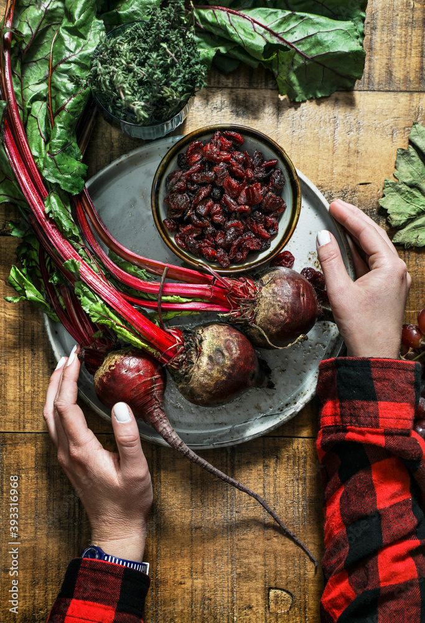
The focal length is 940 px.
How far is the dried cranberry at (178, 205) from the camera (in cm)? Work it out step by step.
Edge pixels: (170, 193), (185, 209)
Real size ~ 1.9 cm
Apparent size = sqrt((185 - 170)**2 + (209 - 193)**2) = 22 px
Distance = focal length * real size / apparent size = 940 * 1.9 / 22 = 81.2 cm
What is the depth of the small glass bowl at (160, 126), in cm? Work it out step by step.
Edge pixels: (110, 31), (175, 128)
Real size ~ 9.8 cm
Apparent size = sqrt((175 - 110)**2 + (128 - 31)**2) = 117 px
Distance = focal length * real size / apparent size = 940 * 9.8 / 117 = 78.7 cm
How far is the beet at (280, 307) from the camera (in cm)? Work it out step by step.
Edge pixels: (280, 266), (280, 346)
Real size ~ 6.6 cm
Apparent size = 346 - 266 = 80 px
Distance = focal length * real size / apparent size = 940 * 6.6 / 80 = 77.5 cm
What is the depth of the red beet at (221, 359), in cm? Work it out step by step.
Edge pixels: (177, 388), (265, 360)
Real size ~ 7.6 cm
Apparent size = sqrt((265 - 177)**2 + (388 - 360)**2) = 92 px
Distance = focal length * real size / apparent size = 940 * 7.6 / 92 = 77.7 cm
